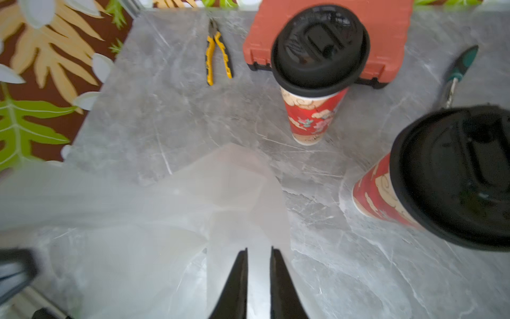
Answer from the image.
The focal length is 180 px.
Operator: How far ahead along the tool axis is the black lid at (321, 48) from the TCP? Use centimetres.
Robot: ~11.5 cm.
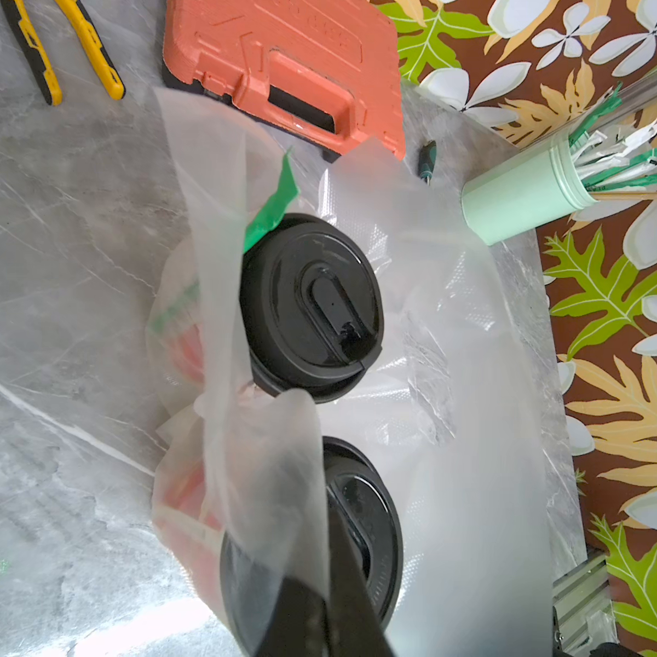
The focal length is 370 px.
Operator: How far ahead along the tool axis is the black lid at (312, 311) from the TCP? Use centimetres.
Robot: ~9.0 cm.
